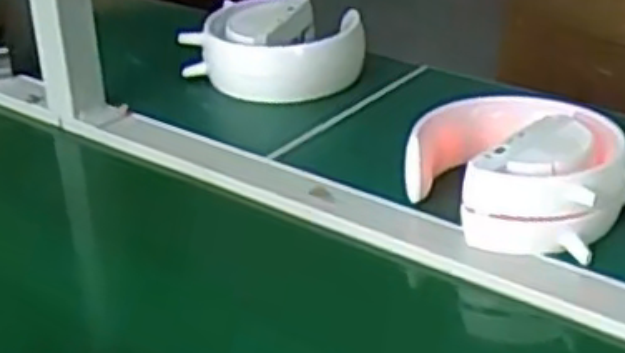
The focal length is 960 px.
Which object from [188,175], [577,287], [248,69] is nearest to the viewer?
[577,287]

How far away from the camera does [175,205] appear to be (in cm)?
98.1

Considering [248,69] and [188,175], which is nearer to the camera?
[188,175]

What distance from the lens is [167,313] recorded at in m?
1.00

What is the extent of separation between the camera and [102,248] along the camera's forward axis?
0.95m

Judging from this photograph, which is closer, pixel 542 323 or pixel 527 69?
pixel 542 323

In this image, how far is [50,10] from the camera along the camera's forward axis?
33.14 inches

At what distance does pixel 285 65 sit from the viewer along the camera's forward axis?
0.90 meters

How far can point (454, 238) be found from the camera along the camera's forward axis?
2.260 feet

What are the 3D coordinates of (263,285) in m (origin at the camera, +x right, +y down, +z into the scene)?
(-0.051, 0.114, 1.011)

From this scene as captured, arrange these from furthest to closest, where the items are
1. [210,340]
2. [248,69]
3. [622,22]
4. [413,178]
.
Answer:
[622,22]
[210,340]
[248,69]
[413,178]

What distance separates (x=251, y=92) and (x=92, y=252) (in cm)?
22.1

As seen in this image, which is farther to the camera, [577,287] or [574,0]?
[574,0]

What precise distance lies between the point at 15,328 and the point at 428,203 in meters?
0.41

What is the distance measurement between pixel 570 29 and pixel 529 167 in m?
1.78

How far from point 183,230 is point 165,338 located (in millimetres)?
114

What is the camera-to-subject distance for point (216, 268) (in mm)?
1015

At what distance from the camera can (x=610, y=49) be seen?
229.5 cm

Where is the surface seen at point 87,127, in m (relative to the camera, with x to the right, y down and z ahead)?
(-0.204, -0.044, 0.878)

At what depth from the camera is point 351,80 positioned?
3.095 feet

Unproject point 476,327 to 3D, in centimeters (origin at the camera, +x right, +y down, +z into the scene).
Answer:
(11.7, 10.7, 68.7)

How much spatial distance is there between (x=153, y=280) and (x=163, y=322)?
1.78 inches

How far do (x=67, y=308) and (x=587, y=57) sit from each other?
1.71 meters
